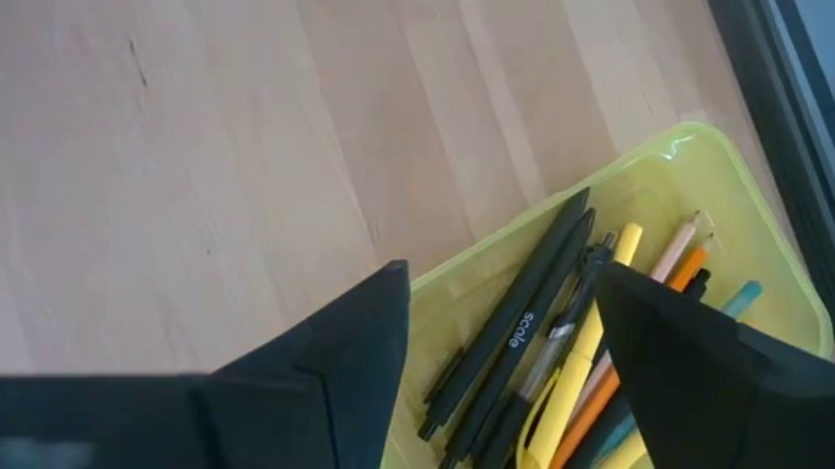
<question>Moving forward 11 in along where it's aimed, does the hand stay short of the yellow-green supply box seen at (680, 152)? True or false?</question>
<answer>False.</answer>
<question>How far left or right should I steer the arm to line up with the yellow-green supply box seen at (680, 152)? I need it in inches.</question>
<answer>Roughly 4.6 in right.</answer>
